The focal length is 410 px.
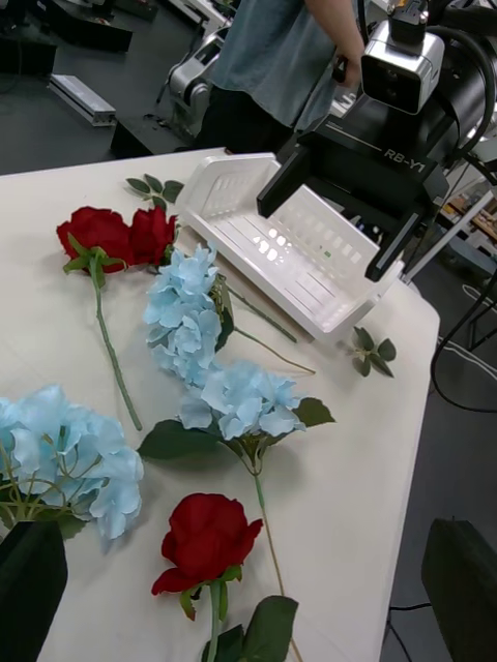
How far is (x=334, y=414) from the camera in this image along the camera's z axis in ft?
1.933

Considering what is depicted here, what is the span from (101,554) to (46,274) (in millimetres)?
330

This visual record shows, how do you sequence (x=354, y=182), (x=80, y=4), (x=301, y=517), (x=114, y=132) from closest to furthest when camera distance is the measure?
(x=354, y=182), (x=301, y=517), (x=114, y=132), (x=80, y=4)

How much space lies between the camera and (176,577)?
31.1cm

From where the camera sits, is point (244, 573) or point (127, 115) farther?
point (127, 115)

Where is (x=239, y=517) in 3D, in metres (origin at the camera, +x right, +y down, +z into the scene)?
(-0.006, 0.157, 0.340)

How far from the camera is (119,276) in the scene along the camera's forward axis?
0.559m

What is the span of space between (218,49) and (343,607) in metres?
2.245

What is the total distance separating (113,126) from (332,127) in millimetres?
2649

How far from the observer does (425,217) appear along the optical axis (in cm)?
30.7

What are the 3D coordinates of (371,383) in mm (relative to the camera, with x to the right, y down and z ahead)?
(212, 89, 691)

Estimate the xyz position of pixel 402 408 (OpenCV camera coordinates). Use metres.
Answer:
(0.265, 0.131, 0.688)

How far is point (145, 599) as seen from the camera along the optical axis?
32.3 cm

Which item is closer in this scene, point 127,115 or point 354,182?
point 354,182

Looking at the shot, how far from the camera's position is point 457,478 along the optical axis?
193.2cm

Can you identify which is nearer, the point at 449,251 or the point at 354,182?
the point at 354,182

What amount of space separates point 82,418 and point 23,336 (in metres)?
0.163

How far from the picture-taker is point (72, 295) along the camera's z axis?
0.496 metres

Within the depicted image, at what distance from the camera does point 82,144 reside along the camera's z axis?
2223mm

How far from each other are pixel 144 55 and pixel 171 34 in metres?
1.430

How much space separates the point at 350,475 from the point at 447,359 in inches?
97.54

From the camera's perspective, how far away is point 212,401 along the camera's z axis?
1.227 feet

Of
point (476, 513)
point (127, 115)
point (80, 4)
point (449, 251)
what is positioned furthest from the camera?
point (449, 251)
